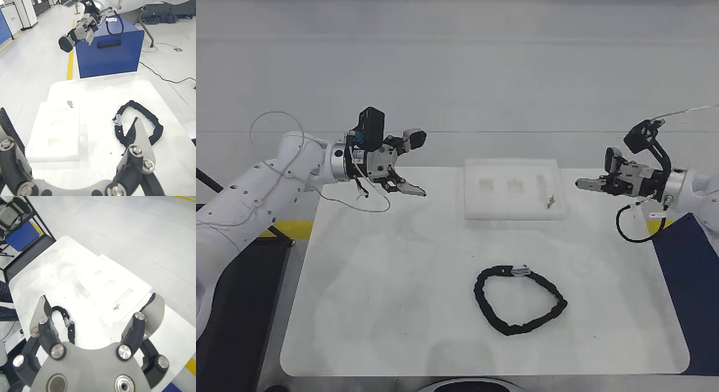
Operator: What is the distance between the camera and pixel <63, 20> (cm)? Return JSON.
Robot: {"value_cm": 518.4}
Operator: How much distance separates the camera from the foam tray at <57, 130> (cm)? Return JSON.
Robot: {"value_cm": 45.8}
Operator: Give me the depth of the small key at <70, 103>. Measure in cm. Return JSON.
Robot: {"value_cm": 57.2}
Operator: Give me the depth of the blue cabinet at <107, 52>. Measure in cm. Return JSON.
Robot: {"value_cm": 79.7}
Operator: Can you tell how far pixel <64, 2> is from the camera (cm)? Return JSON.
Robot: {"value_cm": 35.5}
